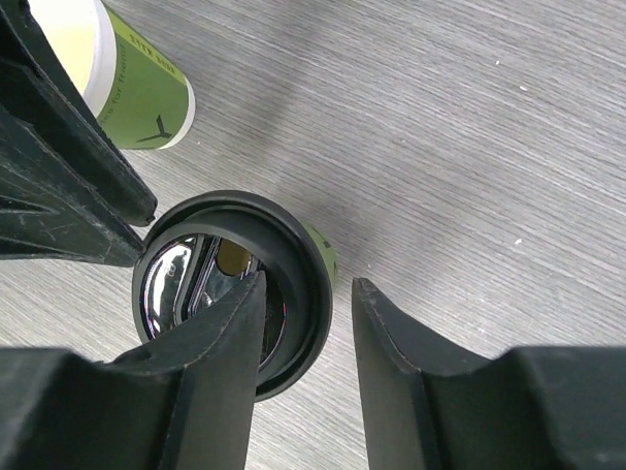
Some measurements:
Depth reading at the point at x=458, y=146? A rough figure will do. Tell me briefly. 25 centimetres.
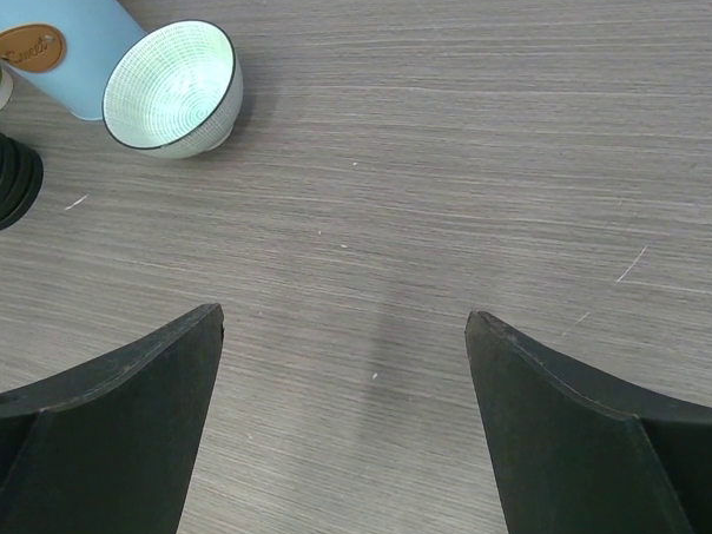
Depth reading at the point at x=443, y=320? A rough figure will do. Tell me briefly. 29 centimetres.
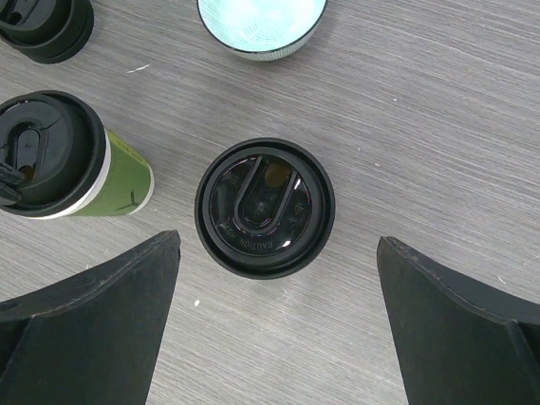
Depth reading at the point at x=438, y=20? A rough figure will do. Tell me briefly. 34 centimetres.
